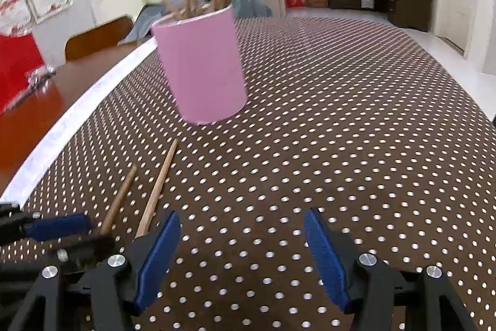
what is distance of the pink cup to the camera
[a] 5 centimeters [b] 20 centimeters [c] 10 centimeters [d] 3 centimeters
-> [b]
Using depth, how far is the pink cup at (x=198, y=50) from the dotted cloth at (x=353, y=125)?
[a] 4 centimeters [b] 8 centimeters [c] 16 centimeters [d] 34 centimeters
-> [c]
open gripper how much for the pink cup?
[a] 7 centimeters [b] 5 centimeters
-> [a]
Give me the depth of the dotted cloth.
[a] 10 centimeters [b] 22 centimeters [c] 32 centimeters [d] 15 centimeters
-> [b]
